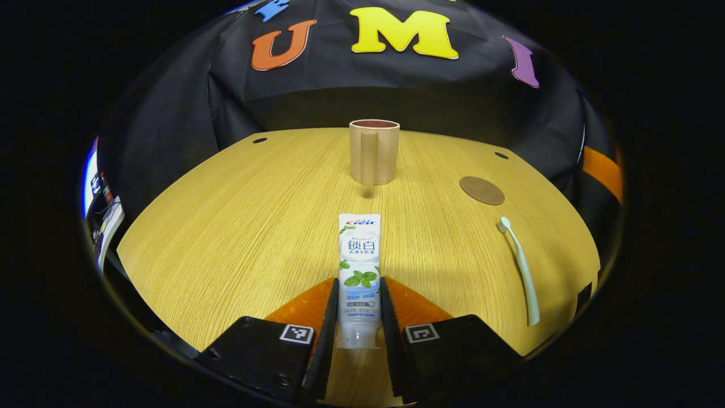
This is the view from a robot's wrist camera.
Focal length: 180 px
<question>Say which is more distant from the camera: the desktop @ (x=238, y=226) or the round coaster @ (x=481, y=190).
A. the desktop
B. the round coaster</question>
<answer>B</answer>
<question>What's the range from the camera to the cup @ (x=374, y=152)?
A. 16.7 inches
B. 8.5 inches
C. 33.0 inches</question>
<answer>B</answer>
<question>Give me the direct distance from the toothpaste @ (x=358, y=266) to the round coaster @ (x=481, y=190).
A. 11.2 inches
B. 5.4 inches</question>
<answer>A</answer>
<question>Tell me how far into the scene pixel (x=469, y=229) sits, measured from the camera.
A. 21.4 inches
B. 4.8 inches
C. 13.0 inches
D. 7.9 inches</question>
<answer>D</answer>
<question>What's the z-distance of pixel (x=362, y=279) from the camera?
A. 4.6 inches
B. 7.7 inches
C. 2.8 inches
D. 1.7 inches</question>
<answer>A</answer>
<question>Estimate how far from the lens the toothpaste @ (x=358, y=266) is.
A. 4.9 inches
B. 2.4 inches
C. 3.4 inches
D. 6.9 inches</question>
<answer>A</answer>
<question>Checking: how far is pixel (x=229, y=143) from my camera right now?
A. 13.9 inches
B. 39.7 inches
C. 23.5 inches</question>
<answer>C</answer>
